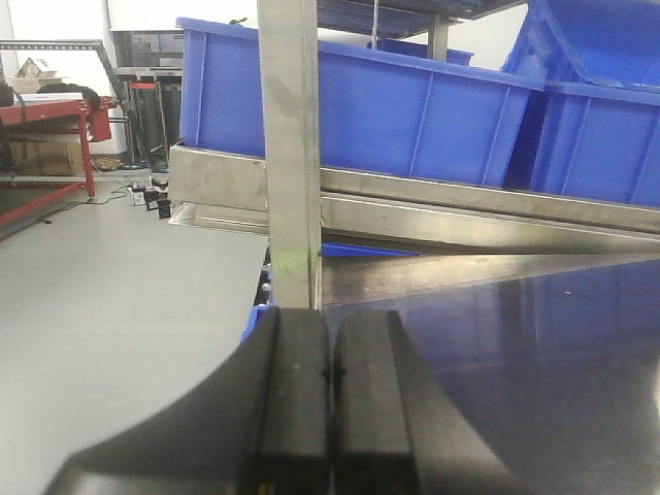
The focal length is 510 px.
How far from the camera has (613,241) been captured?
2.103 ft

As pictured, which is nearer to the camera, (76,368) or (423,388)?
(423,388)

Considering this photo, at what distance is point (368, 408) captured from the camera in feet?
0.264

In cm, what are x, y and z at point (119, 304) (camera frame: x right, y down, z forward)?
(-81.4, 32.6, 207.6)

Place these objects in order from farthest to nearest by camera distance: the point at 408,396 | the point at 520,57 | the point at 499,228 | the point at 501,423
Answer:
the point at 520,57 > the point at 499,228 > the point at 501,423 > the point at 408,396

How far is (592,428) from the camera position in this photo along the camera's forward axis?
1.079 feet

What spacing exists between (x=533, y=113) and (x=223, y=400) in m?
0.719

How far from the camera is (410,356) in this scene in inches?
3.80

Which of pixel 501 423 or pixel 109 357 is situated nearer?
pixel 501 423

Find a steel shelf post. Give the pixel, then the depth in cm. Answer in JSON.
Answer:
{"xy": [291, 155], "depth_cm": 58.0}

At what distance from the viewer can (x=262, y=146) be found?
664mm

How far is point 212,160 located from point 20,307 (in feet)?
6.029

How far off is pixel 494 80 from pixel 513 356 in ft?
1.313

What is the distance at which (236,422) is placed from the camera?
2.86 inches

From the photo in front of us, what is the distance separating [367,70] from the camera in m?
0.639

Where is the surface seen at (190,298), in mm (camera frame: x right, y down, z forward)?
(-543, 311, 2137)

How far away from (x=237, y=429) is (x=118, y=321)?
80.65 inches

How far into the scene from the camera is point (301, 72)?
0.553 m
